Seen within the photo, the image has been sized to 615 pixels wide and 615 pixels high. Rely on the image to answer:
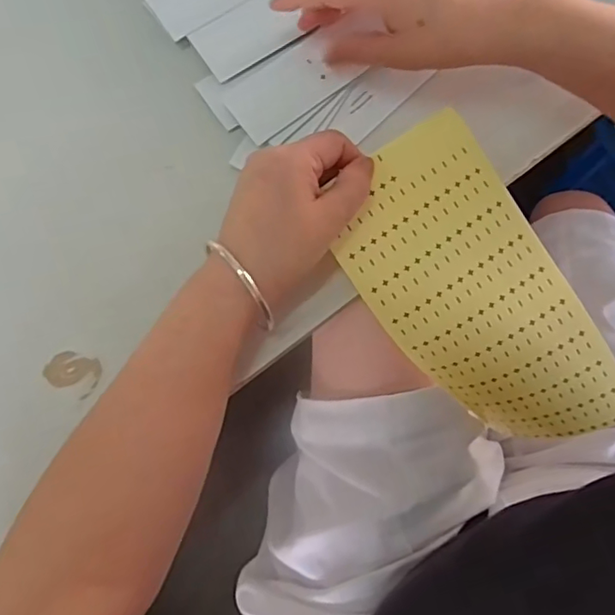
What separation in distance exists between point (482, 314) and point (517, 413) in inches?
3.52

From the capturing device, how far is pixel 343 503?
0.415 metres

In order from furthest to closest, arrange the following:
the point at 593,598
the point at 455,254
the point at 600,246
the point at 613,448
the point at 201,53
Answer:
the point at 600,246
the point at 613,448
the point at 201,53
the point at 455,254
the point at 593,598

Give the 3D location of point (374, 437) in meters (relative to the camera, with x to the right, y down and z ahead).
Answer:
(0.047, 0.085, 0.396)

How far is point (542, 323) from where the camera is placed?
1.174 ft

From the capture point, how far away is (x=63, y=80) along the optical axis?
41.4 cm

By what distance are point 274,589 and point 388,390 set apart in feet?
0.609

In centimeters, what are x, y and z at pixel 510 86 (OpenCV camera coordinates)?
(14.4, -15.6, 37.4)

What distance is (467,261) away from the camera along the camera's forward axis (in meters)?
0.348

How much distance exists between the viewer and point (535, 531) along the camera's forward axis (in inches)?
13.10

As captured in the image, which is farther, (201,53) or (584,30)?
(201,53)

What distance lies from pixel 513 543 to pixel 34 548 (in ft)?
0.813

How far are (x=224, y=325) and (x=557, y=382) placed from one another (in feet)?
0.735

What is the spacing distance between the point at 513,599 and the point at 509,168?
270 millimetres

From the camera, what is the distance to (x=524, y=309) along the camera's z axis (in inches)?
14.00

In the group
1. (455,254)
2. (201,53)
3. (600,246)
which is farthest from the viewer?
(600,246)

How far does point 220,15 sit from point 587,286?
421 millimetres

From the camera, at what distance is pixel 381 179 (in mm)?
340

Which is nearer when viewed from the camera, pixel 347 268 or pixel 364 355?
pixel 347 268

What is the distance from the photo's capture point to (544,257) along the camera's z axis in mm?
351

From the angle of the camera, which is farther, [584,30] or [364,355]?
[364,355]

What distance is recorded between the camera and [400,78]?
1.258ft

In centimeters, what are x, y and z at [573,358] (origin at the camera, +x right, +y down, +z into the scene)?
(17.5, 3.2, 36.7)
